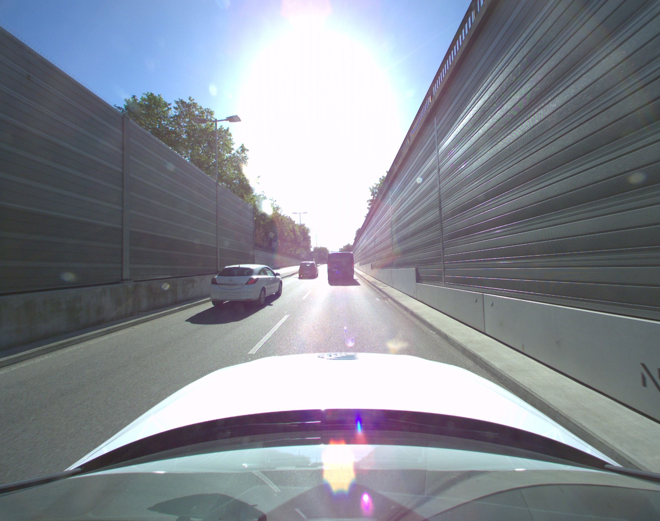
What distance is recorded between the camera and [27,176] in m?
4.54

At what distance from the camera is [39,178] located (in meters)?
4.74

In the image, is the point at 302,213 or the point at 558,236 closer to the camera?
the point at 558,236

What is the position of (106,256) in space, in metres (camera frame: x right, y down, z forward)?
(-5.61, -0.06, 6.08)

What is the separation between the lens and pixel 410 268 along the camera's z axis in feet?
30.5

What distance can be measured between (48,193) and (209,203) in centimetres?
622

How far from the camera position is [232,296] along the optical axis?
7.36m

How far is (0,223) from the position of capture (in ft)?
13.6

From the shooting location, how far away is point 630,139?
2198mm

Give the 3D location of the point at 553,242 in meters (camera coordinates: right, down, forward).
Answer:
(2.68, -0.21, 3.02)

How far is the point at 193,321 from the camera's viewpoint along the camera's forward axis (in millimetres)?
6377

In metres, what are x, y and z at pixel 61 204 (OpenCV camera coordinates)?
(-5.64, -1.11, 5.10)

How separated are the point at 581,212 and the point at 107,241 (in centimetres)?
894

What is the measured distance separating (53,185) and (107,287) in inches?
91.1

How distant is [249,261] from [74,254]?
10351 millimetres

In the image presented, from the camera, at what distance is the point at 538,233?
326cm

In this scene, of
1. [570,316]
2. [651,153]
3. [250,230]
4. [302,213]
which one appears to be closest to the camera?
[651,153]

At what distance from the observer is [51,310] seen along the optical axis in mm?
4707

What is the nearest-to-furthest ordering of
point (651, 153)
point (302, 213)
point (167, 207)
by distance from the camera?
point (651, 153) < point (167, 207) < point (302, 213)

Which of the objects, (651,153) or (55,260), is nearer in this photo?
(651,153)

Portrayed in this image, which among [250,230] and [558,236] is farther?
[250,230]

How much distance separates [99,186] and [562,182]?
8.87 meters

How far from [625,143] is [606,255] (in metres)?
1.02
